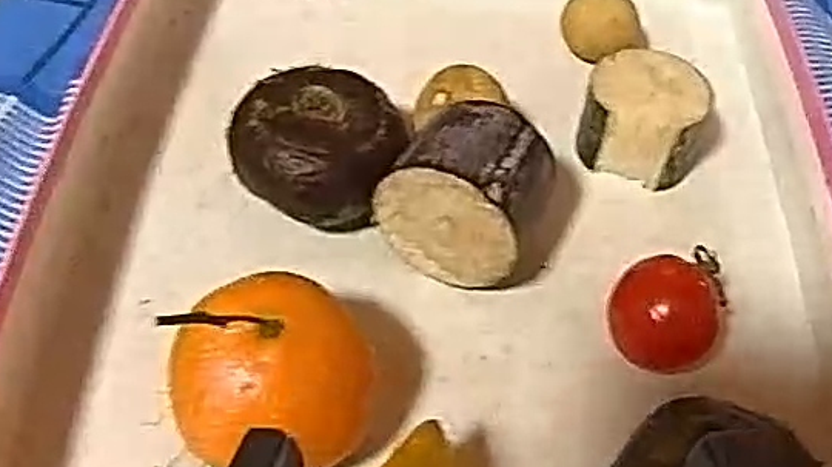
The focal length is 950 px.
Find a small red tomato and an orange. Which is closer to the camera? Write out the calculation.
Small red tomato: at (664, 312), depth ≈ 20.0 cm
Orange: at (276, 370), depth ≈ 16.2 cm
Compare the depths: 16.2 < 20.0
Answer: orange
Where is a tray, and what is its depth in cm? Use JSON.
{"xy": [37, 239], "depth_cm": 18.3}
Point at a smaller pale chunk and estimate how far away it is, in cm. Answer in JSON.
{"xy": [649, 116], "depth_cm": 23.8}
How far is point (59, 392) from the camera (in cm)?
18.2
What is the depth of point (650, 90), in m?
0.24
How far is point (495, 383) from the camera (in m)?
0.20
